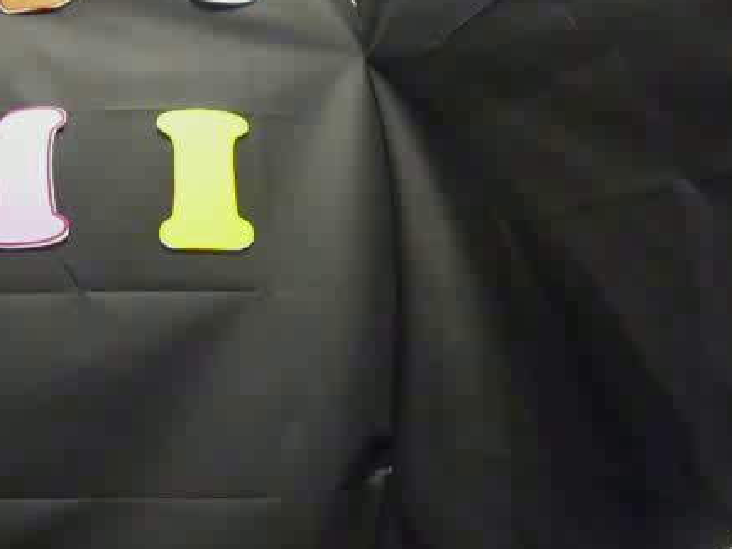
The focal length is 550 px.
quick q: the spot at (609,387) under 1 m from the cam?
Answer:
Yep
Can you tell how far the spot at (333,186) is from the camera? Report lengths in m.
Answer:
Around 1.062 m
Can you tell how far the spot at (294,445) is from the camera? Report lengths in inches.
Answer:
Around 35.0 in
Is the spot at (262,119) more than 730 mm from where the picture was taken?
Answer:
Yep
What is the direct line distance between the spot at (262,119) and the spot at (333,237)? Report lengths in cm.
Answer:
Around 30.9 cm
